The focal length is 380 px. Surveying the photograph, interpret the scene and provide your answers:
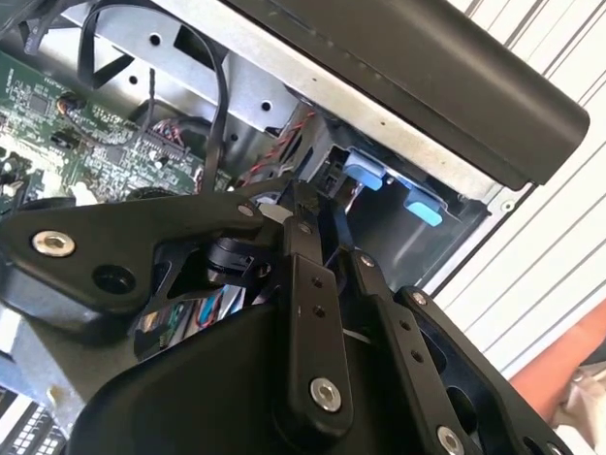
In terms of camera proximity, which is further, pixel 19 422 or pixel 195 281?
pixel 19 422

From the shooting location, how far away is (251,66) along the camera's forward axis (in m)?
0.188

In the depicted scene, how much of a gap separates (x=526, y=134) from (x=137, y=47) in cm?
17.4

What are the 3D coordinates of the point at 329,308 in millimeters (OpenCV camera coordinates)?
(6, 18, 86)

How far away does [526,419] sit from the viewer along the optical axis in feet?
0.281

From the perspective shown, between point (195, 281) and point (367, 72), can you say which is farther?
point (367, 72)

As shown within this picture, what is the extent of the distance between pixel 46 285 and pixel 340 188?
0.121 metres

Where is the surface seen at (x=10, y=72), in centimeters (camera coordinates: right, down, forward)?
(-20.2, -10.7, 25.9)

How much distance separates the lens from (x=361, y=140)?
0.515 feet

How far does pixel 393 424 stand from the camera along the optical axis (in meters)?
0.073

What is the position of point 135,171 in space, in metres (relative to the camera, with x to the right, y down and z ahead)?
(-0.129, -0.043, 0.292)

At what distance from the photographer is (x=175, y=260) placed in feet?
0.300

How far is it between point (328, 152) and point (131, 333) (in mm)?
103

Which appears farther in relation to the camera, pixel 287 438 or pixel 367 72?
pixel 367 72

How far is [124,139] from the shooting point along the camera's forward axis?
28.2 centimetres

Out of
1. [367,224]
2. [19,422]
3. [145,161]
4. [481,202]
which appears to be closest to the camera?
[481,202]

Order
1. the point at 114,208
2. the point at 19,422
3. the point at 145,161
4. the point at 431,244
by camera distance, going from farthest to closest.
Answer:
the point at 19,422
the point at 145,161
the point at 431,244
the point at 114,208

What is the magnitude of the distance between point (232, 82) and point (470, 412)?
17.1cm

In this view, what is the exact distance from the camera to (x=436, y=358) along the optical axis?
0.347 feet

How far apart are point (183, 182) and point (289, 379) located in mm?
258

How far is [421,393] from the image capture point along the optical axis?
0.073 meters

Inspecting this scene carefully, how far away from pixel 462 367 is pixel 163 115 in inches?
10.24

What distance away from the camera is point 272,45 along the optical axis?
0.121 meters
